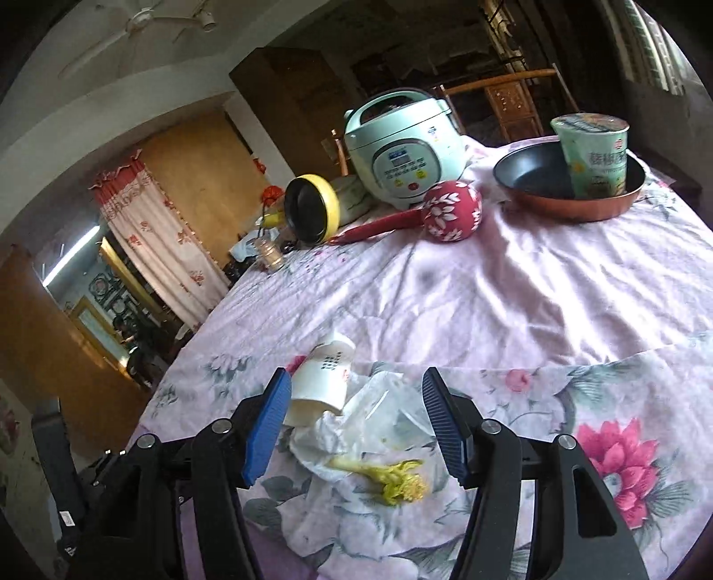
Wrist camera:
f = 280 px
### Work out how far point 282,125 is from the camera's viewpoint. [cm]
201.2

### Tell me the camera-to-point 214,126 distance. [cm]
189.9

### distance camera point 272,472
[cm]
21.0

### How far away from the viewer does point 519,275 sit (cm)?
23.1

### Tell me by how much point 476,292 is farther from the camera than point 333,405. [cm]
7.8

